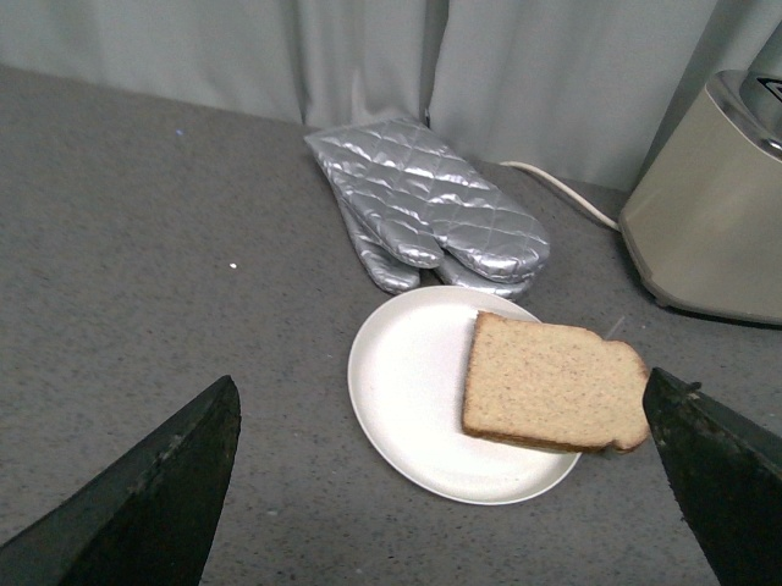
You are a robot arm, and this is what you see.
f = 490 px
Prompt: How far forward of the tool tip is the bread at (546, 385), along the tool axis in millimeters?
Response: 214 mm forward.

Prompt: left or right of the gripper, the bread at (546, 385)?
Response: Hmm, right.

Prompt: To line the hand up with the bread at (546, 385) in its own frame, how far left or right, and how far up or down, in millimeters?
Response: You'd move 111 mm right and 179 mm down.

